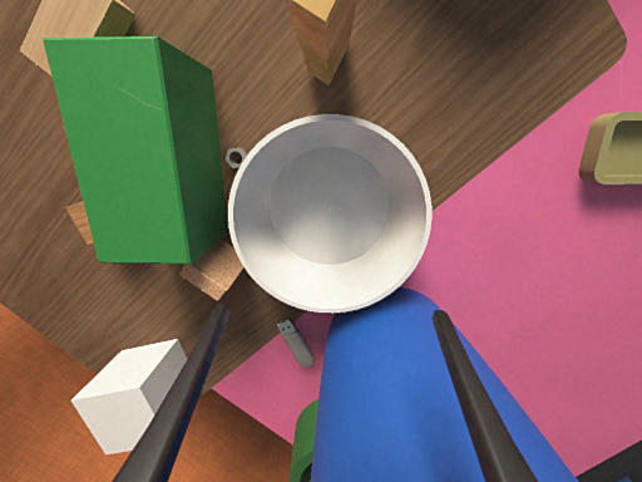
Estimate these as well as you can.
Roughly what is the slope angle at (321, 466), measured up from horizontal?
Around 88 deg
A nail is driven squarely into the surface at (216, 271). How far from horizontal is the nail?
Around 0 deg
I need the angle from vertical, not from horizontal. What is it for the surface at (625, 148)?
Around 90 deg
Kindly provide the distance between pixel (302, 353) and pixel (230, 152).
Around 17 cm
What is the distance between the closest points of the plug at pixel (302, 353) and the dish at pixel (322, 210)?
Around 5 cm
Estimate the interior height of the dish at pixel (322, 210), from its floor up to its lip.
Around 4 cm
